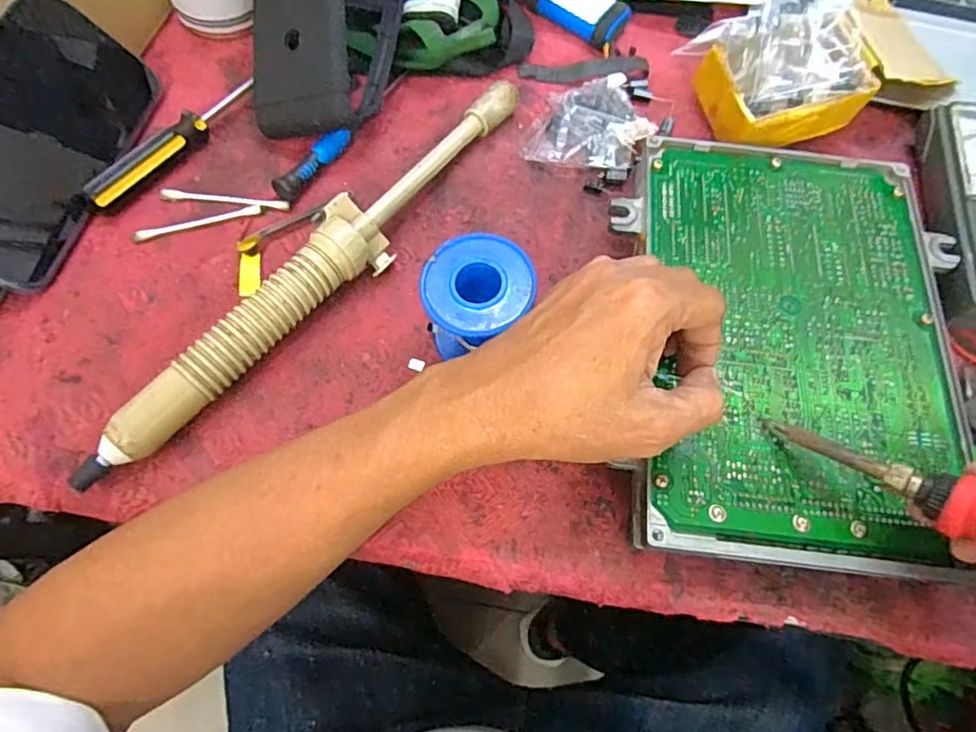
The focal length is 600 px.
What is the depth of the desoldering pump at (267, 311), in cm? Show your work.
Edge pixels: (86, 489), (502, 80)
Real size parallel to the image plane ≈ 32.1 cm
Size in pixels = √((502 - 86)² + (489 - 80)²) = 583 px
Depth = focal length · real size / size in pixels = 600 · 32.1 / 583 = 33.0 cm
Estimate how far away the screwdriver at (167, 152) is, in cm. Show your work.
Edge pixels: (87, 202), (252, 86)
Real size parallel to the image plane ≈ 12.0 cm
Size in pixels = √((252 - 87)² + (202 - 86)²) = 202 px
Depth = focal length · real size / size in pixels = 600 · 12.0 / 202 = 35.6 cm
